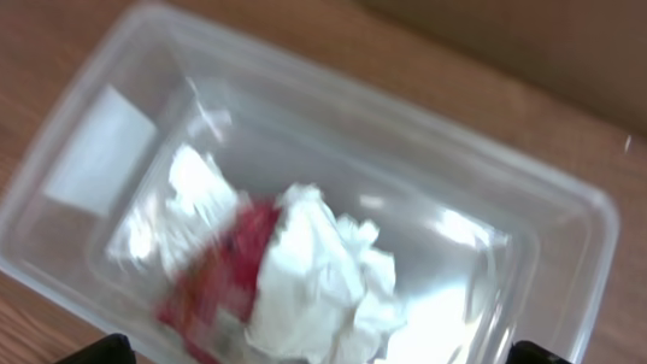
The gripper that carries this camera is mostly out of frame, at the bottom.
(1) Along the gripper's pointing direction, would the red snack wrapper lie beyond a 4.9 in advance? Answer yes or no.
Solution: Yes
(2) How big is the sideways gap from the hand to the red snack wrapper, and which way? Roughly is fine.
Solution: 3 in to the left
